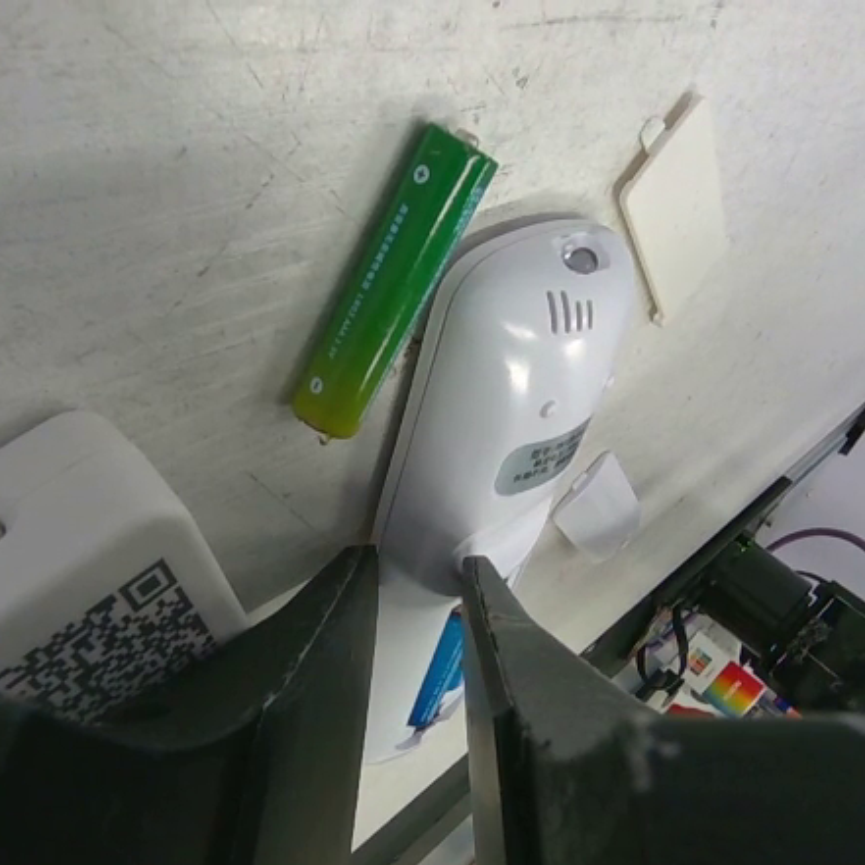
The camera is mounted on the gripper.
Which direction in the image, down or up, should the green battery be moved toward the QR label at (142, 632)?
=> down
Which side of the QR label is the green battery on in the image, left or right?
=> right
